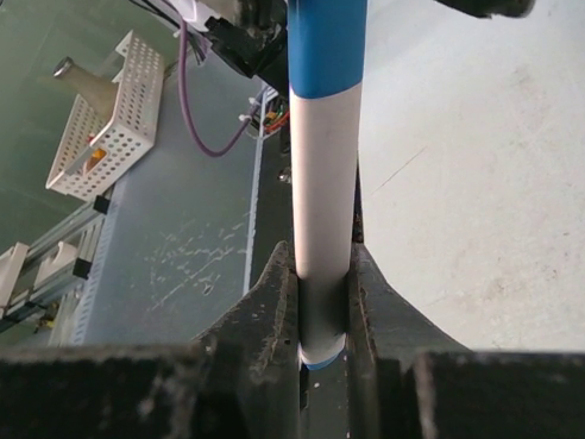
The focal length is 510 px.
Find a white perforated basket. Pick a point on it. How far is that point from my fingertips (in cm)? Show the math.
Where the fingertips would meet: pixel (325, 251), depth ≈ 14.9 cm
White perforated basket: pixel (125, 136), depth ≈ 83.7 cm
Ahead = object depth - fingertip depth = 83.7 - 14.9 = 68.8 cm
Right of the fingertips ≈ -33.1 cm
Down from the fingertips ≈ -10.6 cm
Total distance = √(ahead² + right² + down²) = √(68.8² + (-33.1)² + (-10.6)²) = 77.1 cm
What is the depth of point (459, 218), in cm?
38.9
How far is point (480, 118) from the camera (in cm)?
42.0
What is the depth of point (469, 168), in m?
0.41
